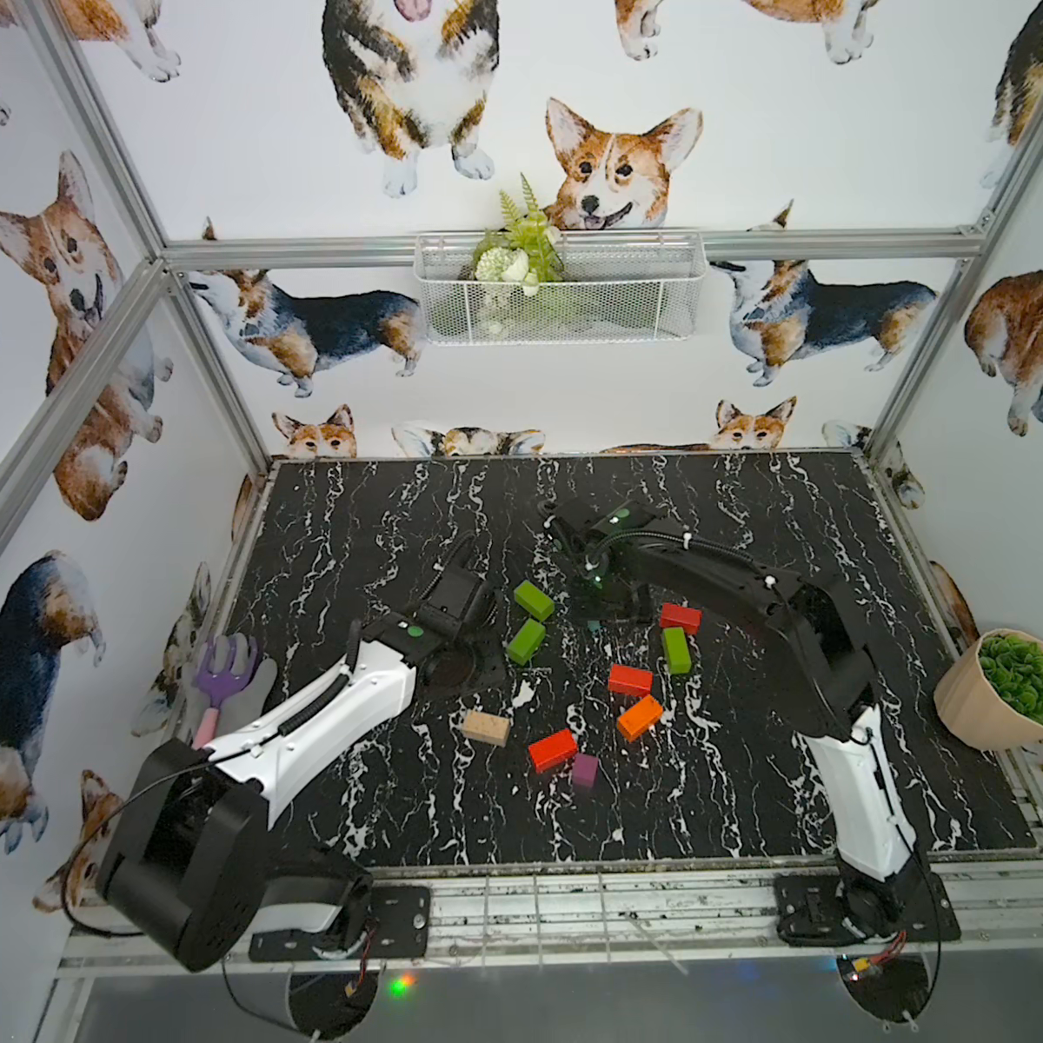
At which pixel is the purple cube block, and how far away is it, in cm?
(587, 767), 86.7 cm
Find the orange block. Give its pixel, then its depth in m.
(641, 718), 0.887 m
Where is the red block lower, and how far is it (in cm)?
(548, 753), 86.2 cm
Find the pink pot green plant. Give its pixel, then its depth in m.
(979, 690), 0.814 m
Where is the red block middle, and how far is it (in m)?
(627, 680), 0.926 m
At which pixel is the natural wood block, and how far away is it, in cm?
(489, 728), 87.8 cm
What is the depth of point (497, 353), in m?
1.126
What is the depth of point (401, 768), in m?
0.870
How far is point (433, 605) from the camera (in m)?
0.682
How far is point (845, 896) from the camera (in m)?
0.741
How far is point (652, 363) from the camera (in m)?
1.143
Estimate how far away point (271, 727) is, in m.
0.482
